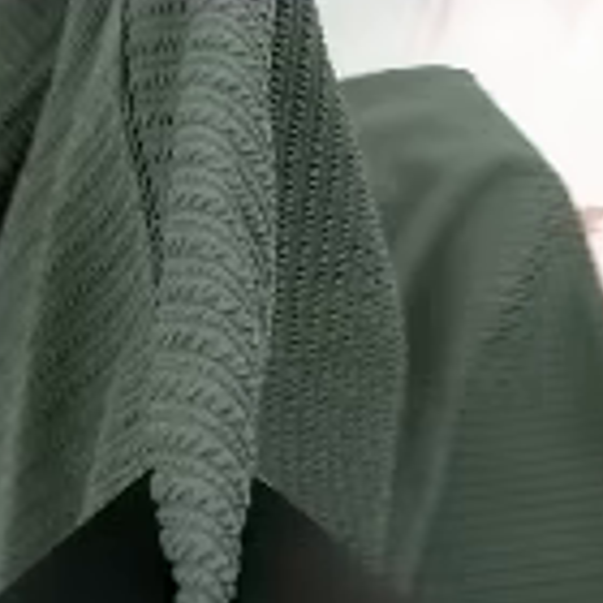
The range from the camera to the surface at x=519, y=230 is 42.0 centimeters.
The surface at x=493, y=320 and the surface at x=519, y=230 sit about 4.6 centimeters from each other.
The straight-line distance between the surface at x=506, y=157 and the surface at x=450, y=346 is 9.9 centimeters.
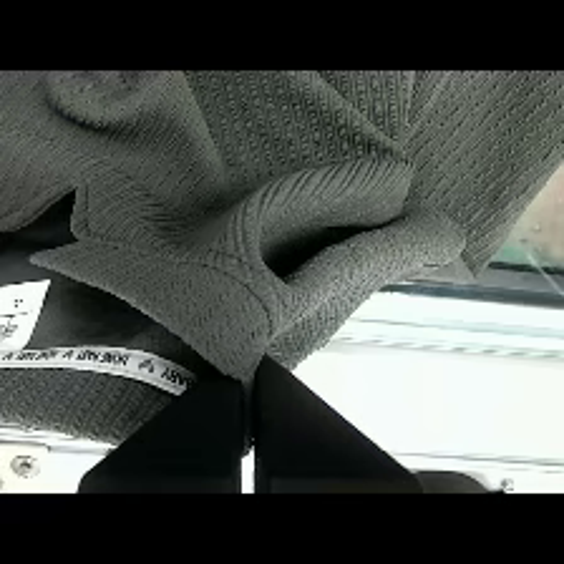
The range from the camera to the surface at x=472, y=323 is 36.3 centimeters.
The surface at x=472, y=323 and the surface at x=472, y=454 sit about 10.4 centimeters from each other.
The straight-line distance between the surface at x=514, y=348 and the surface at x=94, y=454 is 28.7 centimeters.
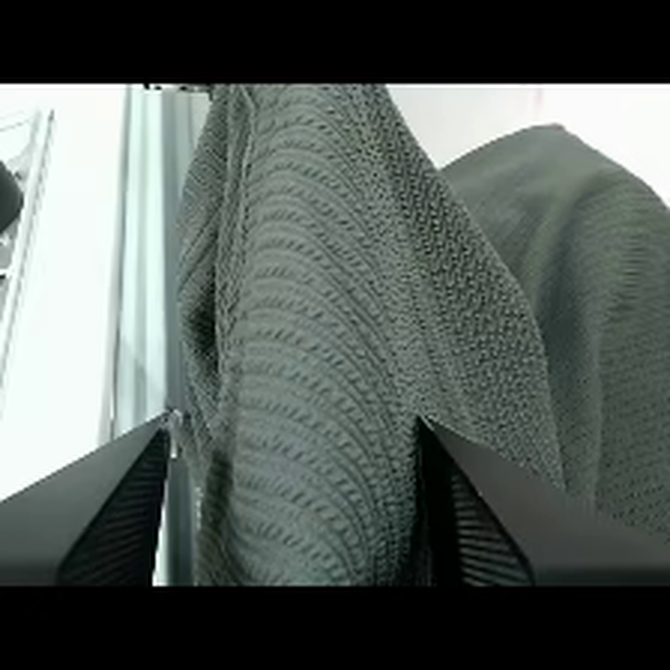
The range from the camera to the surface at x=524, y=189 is 42.6 centimeters.
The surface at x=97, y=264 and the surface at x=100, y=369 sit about 15.2 centimeters from each other.
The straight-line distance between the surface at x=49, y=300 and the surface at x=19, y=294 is 2.4 centimeters.
